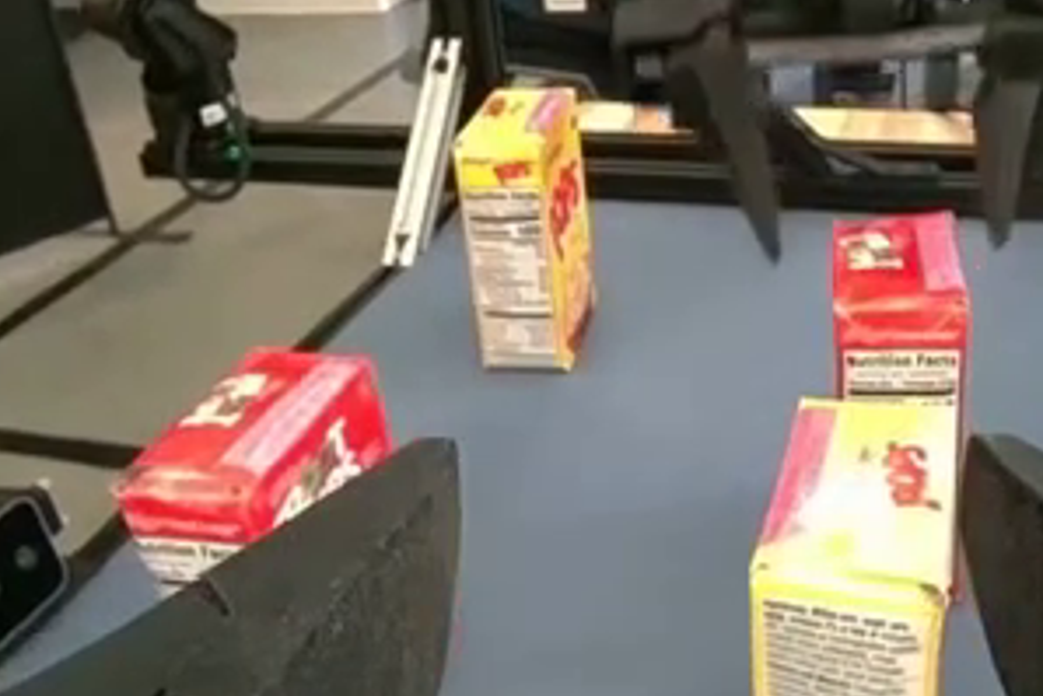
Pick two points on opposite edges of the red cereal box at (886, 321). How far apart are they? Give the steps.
True span ≈ 4.0 cm
Edge pixels: (834, 321), (967, 321)
Span in pixels = 967 - 834 = 133 px
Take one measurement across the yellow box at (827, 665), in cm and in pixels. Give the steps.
True span ≈ 4.1 cm
Edge pixels: (754, 660), (940, 673)
Span in pixels = √((940 - 754)² + (673 - 660)²) = 186 px
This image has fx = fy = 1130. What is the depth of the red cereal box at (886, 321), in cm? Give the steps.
Depth = focal length × true span / span in pixels = 1130 × 4.0 / 133 = 34.0 cm
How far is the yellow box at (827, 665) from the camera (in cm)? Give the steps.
Depth = focal length × true span / span in pixels = 1130 × 4.1 / 186 = 24.9 cm
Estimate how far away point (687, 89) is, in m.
0.41
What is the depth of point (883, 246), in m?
0.38
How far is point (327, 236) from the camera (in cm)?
282.2
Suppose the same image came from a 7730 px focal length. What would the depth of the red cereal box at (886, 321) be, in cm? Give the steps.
Depth = focal length × true span / span in pixels = 7730 × 4.0 / 133 = 232.5 cm
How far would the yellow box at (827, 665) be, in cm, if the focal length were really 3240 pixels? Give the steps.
Depth = focal length × true span / span in pixels = 3240 × 4.1 / 186 = 71.4 cm
